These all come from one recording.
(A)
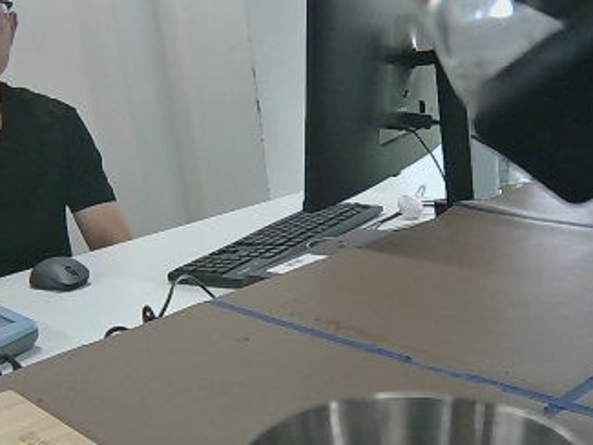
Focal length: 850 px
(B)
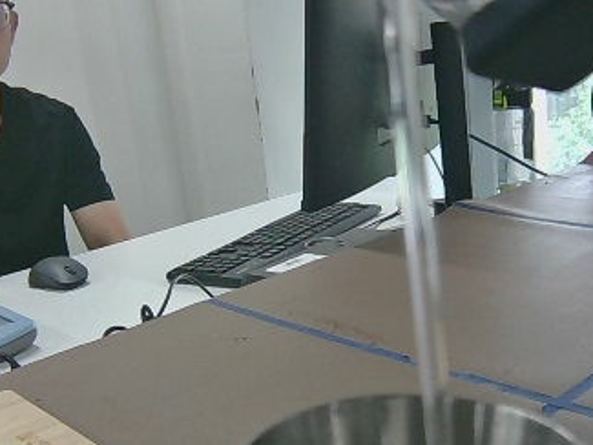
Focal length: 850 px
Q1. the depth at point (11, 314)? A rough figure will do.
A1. 4 ft

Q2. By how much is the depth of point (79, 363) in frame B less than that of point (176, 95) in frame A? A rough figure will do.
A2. 6 ft

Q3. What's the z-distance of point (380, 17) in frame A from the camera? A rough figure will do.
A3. 4 ft

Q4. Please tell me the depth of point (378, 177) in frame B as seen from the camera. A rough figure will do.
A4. 4 ft

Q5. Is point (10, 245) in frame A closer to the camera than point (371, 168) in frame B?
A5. nope

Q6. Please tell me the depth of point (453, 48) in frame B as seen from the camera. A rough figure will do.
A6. 4 ft

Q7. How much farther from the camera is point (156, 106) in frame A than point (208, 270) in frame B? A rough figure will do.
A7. 5 ft

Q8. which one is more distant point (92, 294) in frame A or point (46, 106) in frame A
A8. point (46, 106) in frame A

